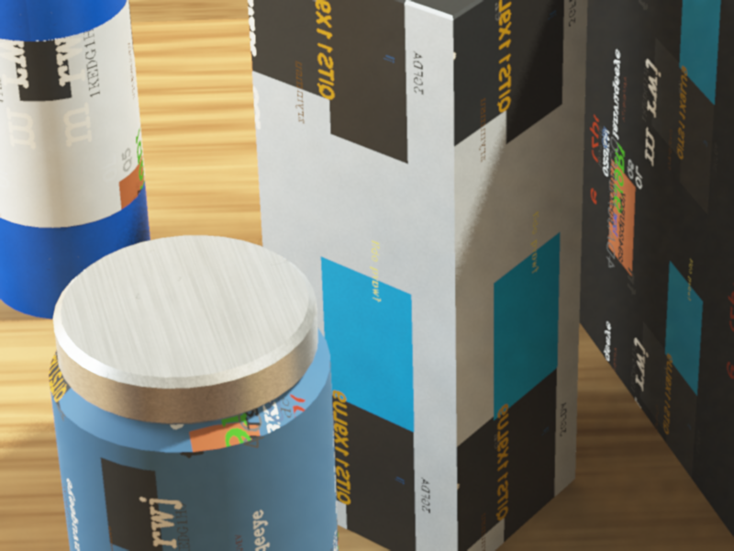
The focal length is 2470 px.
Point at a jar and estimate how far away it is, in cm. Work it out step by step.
Location: (194, 402)
Edges: (51, 402), (331, 390)
Span in the image = √((331 − 51)² + (402 − 390)²) = 280 px
Actual span ≈ 7.4 cm
Depth = focal length × actual span ÷ span in the image = 2470 × 7.4 ÷ 280 = 65.3 cm
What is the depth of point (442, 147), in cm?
68.8
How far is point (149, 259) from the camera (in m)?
0.666
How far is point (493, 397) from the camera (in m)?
0.752
